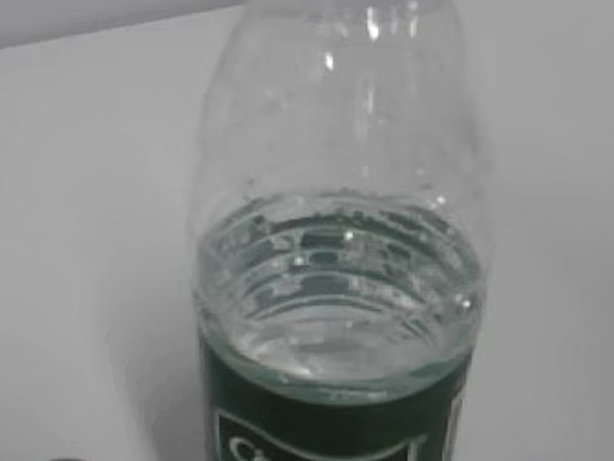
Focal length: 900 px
The bottle seen at 331,390 — depth (mm)? Just the number. Answer: 162
At what distance from the camera does pixel 368,101 appear (mm)? Just the number. Answer: 413
Which is more close to camera, pixel 483,423 or pixel 79,167? Answer: pixel 483,423
Give the 3D distance separating pixel 368,101 and the bottle seen at 331,390. In mm, please. Just the number. Answer: 268
Under 100 millimetres from the camera, pixel 137,428? Yes or no? Answer: no
For my depth test, please say which of pixel 218,255 and pixel 430,176 is the farther object. Answer: pixel 430,176
Guess how far pixel 360,346 is from the lens. In mm, please. Just the number. Answer: 161
